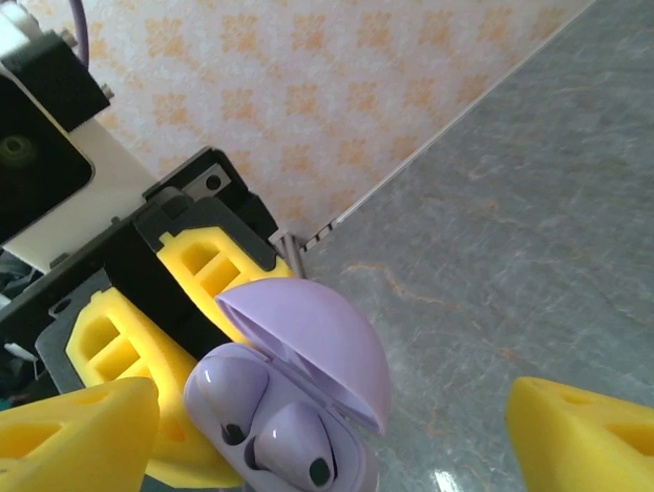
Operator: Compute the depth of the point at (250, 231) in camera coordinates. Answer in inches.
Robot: 4.8 in
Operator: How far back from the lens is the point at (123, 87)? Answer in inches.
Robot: 21.7 in
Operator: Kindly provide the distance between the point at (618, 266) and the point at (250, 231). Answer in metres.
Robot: 0.359 m
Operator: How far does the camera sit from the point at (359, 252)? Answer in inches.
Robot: 23.3 in
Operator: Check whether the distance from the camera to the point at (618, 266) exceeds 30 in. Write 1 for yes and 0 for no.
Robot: 0
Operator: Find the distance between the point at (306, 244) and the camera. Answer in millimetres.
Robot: 749 mm
